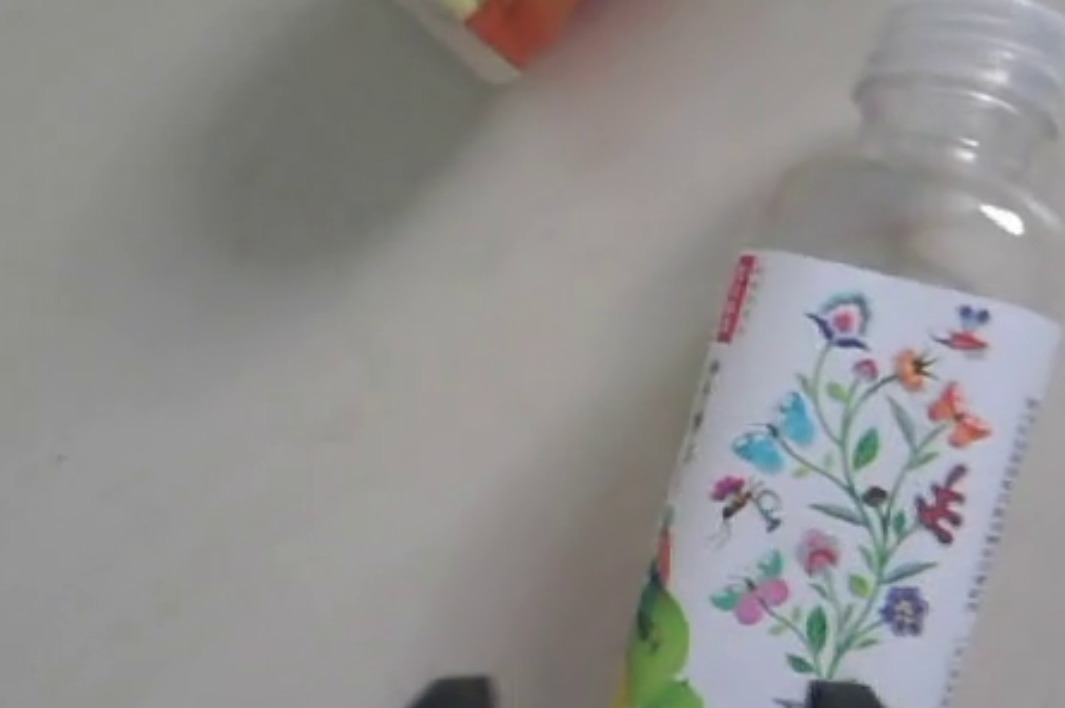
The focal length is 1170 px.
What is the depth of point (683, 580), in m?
0.213
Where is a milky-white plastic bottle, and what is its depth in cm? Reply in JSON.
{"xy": [898, 278], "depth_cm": 20.5}
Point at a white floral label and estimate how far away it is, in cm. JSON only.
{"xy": [867, 410], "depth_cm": 20.4}
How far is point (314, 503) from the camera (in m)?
0.292
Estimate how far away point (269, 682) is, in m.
0.294
